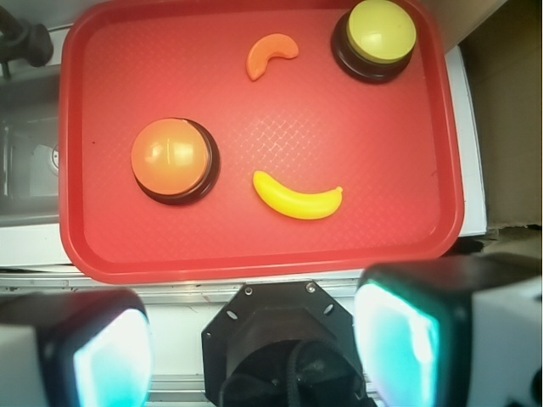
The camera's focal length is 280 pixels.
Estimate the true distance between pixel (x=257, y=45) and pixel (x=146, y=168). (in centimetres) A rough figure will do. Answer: They're about 17cm apart.
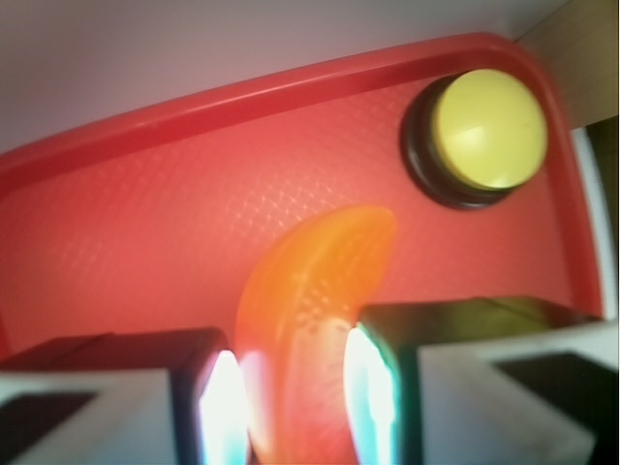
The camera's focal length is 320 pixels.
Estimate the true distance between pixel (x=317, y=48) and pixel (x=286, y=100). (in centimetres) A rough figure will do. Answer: They're about 3cm apart.
